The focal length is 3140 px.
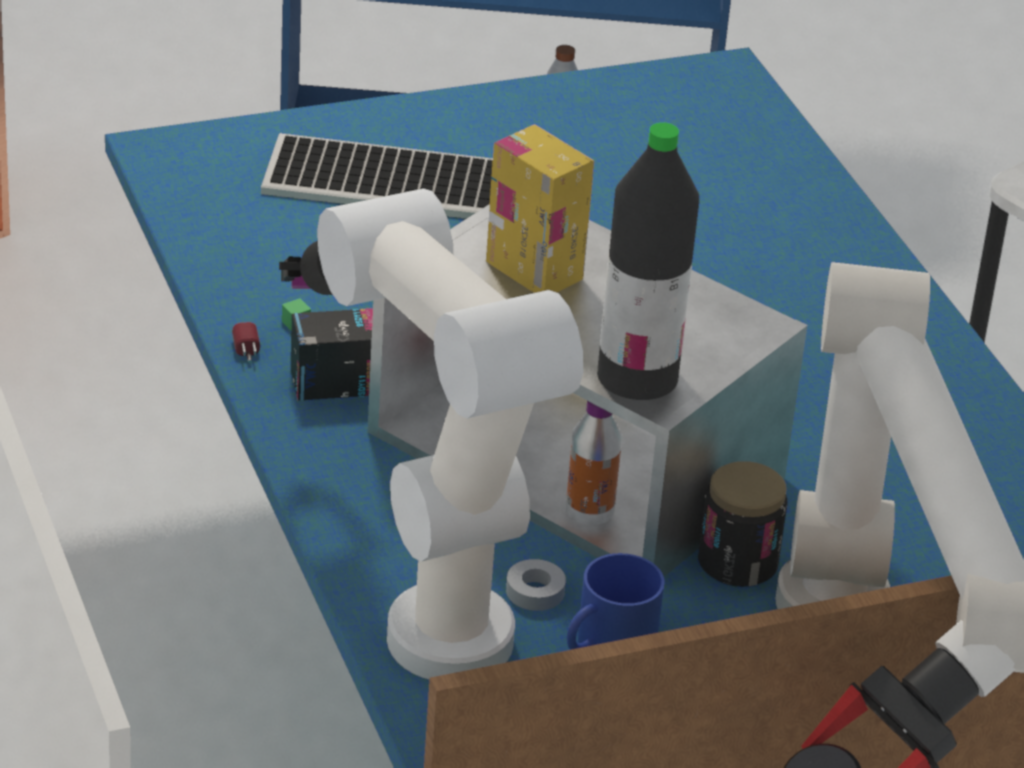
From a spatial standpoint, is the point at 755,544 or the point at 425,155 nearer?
the point at 755,544

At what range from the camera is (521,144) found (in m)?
3.44

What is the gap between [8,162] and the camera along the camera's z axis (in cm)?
518.7

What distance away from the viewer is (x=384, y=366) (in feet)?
11.68

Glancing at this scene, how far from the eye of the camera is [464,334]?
9.718 ft

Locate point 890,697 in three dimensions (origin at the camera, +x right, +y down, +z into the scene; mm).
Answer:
(374, 310, 3100)

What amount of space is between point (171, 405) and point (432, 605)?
4.908 feet

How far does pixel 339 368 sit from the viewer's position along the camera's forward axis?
3.65 meters

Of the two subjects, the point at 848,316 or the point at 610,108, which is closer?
the point at 848,316

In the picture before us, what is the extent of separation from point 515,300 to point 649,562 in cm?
44.1

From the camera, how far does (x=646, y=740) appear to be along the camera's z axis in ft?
10.27

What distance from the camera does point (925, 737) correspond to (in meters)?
3.07

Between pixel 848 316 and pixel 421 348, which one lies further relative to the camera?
pixel 421 348

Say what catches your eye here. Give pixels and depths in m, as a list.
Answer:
- plug [246, 339]: 3.712 m
- keyboard [375, 173]: 4.032 m

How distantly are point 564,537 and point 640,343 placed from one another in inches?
11.58

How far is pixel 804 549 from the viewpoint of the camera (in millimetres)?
3326

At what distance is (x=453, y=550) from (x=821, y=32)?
270.6cm

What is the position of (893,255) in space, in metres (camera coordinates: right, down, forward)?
(0.485, -0.163, 3.986)
